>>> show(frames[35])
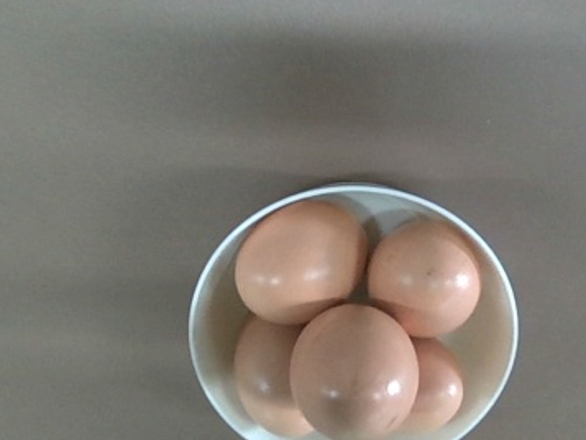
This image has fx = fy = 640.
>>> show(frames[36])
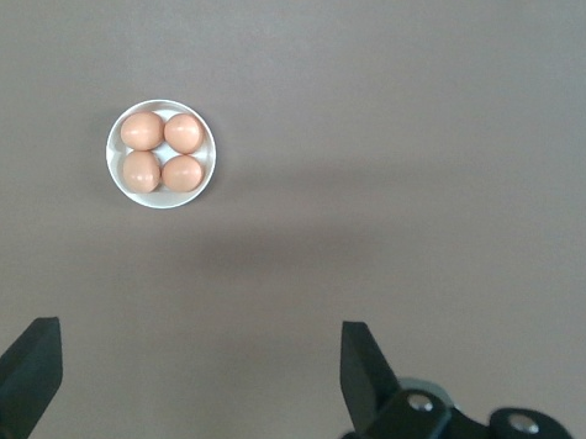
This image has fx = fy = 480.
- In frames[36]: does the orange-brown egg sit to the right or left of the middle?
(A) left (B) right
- A
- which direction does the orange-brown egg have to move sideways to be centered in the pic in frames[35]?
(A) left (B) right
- A
